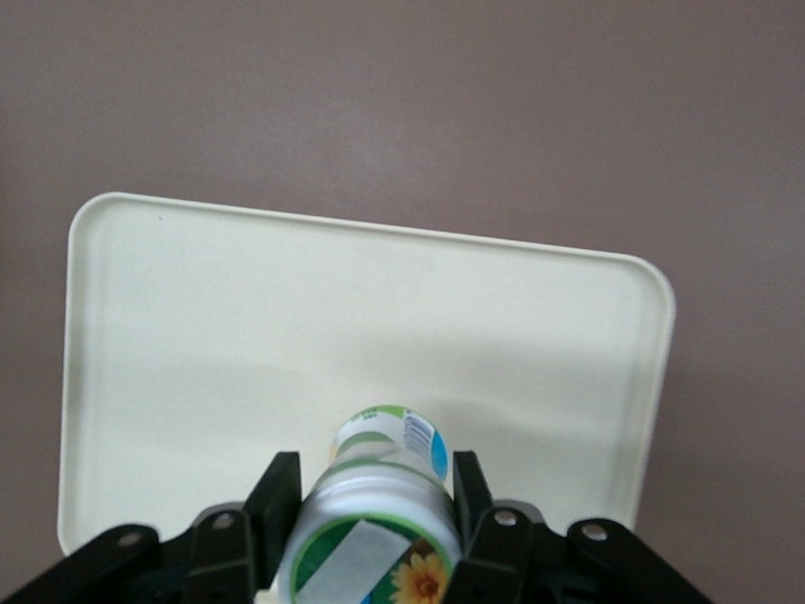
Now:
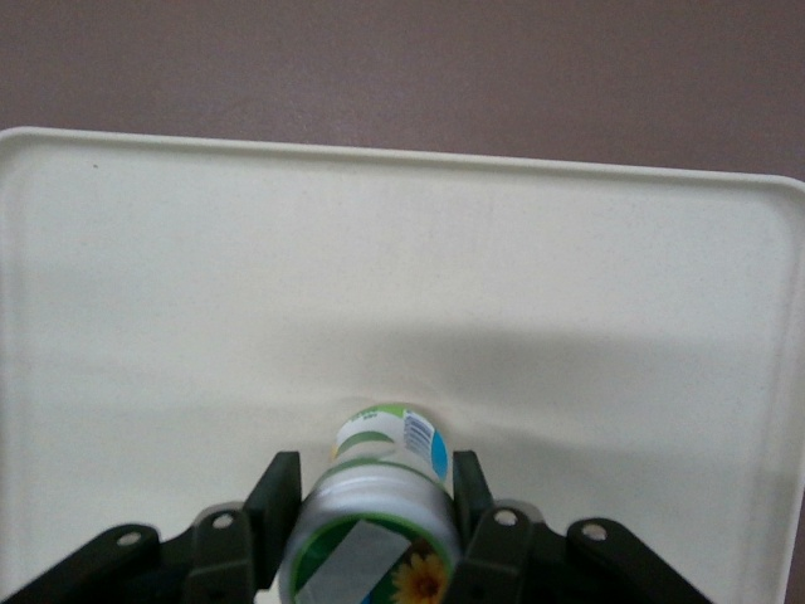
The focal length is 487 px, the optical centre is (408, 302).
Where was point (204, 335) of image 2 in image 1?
[227, 340]
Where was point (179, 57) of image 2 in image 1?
[222, 148]
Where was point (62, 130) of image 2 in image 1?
[140, 194]
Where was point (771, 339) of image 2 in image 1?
[626, 368]
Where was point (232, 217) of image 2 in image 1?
[251, 259]
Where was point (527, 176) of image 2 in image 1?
[457, 244]
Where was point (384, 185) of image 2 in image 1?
[357, 244]
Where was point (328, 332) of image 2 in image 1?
[314, 344]
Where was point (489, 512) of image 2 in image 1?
on the gripper
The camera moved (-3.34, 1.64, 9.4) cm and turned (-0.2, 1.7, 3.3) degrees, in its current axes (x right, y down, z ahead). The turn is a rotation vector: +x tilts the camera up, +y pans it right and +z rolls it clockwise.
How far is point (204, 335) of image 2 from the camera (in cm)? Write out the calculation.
Match in image 1: (227, 340)
Lens distortion: small
With the camera's turn undone = (227, 340) rotated by (0.2, -1.7, -3.3) degrees = (213, 350)
Parallax in y = 350 - 335 = 15 px
Pixels from centre = 350 - 302 = 48 px
Depth = (focal length · move down - pixels from centre · move ahead) / parallax = (487 · 1.64 - 48 · 9.4) / 15 = (798.68 - 451.2) / 15 = 347.48 / 15 = 23.2 cm
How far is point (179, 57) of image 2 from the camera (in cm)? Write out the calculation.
Match in image 1: (222, 148)
Lens distortion: small
With the camera's turn undone = (222, 148) rotated by (0.2, -1.7, -3.3) degrees = (196, 156)
Parallax in y = 156 - 57 = 99 px
Pixels from centre = 156 - 302 = -146 px
Depth = (focal length · move down - pixels from centre · move ahead) / parallax = (487 · 1.64 - (-146) · 9.4) / 99 = (798.68 - (-1372.4)) / 99 = 2171.08 / 99 = 21.9 cm
